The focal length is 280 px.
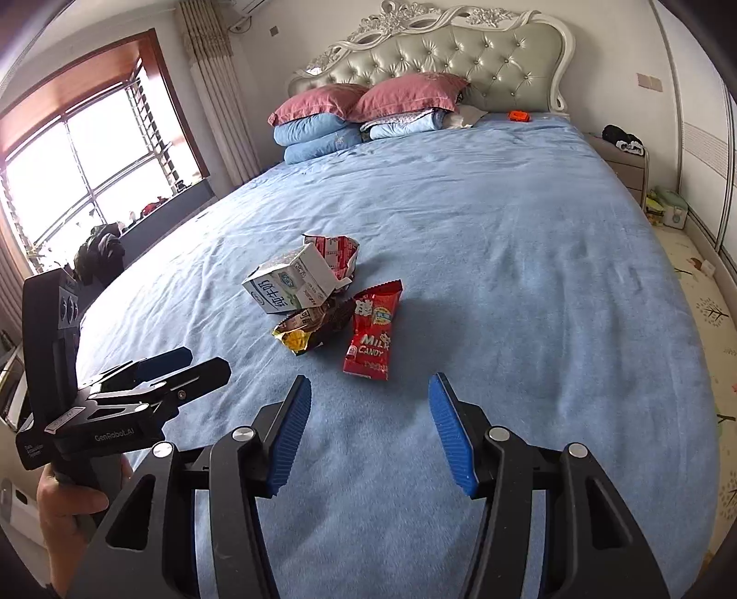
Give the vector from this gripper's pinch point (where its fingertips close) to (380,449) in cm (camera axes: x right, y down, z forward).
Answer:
(0.8, 5.5, 4.2)

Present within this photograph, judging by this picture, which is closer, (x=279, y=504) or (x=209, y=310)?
(x=279, y=504)

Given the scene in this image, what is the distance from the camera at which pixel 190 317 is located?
16.08 inches

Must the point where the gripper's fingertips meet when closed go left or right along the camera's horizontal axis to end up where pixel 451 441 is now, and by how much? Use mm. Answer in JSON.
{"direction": "right", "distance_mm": 28}

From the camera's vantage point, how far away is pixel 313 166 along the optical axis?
118.2 cm

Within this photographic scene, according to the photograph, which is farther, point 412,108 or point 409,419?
point 412,108

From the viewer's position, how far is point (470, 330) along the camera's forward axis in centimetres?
22.8

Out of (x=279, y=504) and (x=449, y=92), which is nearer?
(x=279, y=504)

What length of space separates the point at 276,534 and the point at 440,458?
0.120 metres

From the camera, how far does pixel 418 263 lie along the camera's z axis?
1.063 feet

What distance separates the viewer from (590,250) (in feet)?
0.831

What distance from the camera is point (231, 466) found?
0.061 metres

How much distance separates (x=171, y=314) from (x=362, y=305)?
16.52 inches

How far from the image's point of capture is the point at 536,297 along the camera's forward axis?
231 millimetres

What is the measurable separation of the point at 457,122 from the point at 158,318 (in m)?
1.413

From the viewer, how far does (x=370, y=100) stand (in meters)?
1.226

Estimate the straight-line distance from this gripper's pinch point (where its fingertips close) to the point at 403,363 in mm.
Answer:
97

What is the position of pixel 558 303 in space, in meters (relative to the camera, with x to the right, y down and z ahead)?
(0.175, -0.006, 0.217)

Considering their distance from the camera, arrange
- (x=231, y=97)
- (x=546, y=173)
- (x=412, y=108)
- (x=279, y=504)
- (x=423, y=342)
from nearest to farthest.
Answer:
(x=279, y=504)
(x=423, y=342)
(x=546, y=173)
(x=412, y=108)
(x=231, y=97)

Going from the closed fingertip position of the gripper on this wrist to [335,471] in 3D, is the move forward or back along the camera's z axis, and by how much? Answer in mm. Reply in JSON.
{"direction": "forward", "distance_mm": 37}

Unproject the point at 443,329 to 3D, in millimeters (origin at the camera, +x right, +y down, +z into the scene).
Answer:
(66, 17, 238)

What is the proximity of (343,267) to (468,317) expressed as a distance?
0.544 feet

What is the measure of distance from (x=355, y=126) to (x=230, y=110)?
121.0 centimetres

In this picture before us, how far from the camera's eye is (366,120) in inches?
51.84

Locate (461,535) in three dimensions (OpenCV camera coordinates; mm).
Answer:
(52, 124, 113)

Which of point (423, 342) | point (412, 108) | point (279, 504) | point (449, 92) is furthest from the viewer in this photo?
point (412, 108)

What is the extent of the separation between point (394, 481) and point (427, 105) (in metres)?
1.473
